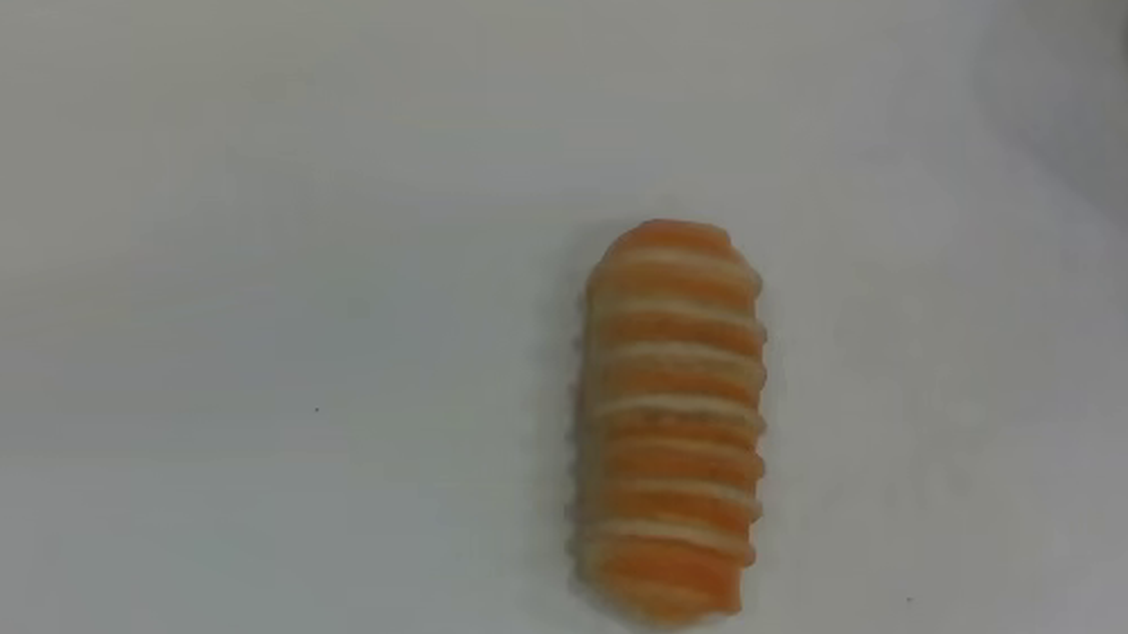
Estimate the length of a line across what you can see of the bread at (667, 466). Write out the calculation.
Real size ≈ 14.8 cm
Opposite edges: (664, 625), (674, 222)
Size in pixels = √((674 - 664)² + (625 - 222)²) = 403 px
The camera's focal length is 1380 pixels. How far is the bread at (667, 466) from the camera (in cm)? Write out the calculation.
Depth = focal length · real size / size in pixels = 1380 · 14.8 / 403 = 50.7 cm
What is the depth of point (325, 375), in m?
0.51
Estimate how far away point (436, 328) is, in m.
0.52
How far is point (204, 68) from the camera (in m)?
0.55
